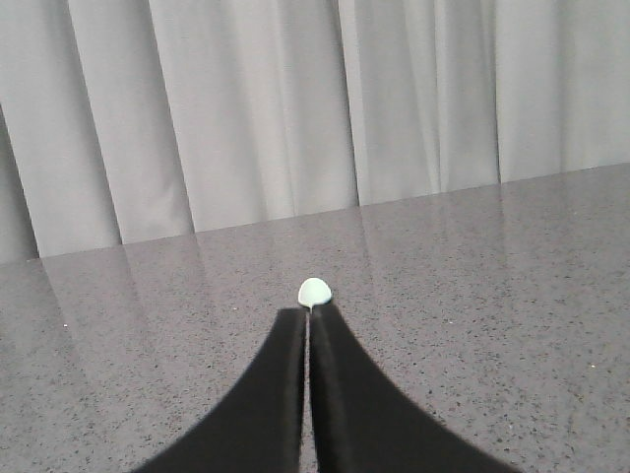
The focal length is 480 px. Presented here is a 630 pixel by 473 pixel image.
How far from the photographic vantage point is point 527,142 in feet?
2.511

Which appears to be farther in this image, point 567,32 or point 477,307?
point 567,32

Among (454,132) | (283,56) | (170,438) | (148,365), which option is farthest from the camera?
(454,132)

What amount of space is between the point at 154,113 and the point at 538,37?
582 mm

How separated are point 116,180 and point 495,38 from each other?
24.34 inches

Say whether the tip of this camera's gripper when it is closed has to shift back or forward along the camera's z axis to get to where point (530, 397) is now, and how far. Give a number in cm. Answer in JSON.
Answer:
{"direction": "forward", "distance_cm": 17.7}

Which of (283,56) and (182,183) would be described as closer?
(283,56)

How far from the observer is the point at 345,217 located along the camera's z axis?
739 mm

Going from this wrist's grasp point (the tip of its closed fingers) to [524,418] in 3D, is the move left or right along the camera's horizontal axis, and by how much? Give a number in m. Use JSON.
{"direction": "right", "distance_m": 0.126}

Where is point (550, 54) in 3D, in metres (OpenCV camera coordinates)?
(0.364, -0.237, 0.727)

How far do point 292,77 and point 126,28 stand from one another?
0.818ft

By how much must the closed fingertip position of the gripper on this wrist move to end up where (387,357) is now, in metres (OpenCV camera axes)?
(0.061, 0.075, 0.242)

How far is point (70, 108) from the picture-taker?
2.431 ft

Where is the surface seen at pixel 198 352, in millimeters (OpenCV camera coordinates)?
(-90, 116, 415)

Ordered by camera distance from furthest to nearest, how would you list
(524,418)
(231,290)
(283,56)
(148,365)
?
(283,56)
(231,290)
(148,365)
(524,418)

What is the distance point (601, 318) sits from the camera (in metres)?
0.367

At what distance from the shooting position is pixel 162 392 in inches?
14.42

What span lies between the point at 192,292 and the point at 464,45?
0.528 m

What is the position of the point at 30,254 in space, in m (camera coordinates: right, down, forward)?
(-0.453, 0.066, 0.812)

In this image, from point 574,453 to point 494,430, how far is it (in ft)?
0.132

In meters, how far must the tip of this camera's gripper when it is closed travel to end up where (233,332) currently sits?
0.333

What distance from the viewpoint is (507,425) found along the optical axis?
0.279 m

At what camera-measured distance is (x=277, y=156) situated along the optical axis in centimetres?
77.7

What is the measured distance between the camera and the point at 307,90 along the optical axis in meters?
0.738

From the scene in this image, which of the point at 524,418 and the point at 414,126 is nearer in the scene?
the point at 524,418

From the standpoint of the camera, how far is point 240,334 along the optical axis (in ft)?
1.419

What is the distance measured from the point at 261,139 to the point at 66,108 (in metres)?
0.295
